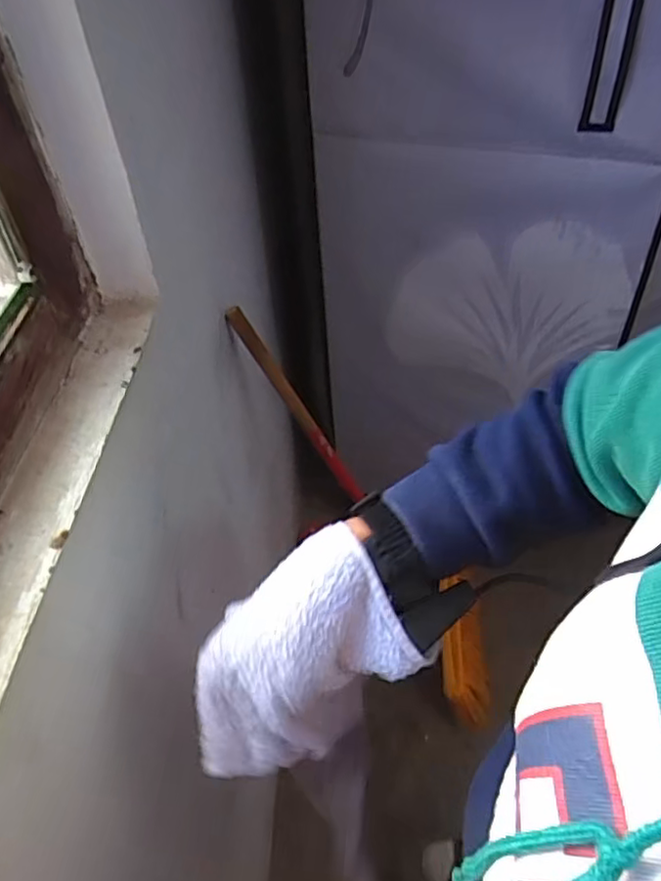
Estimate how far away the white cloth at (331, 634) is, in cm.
39.1
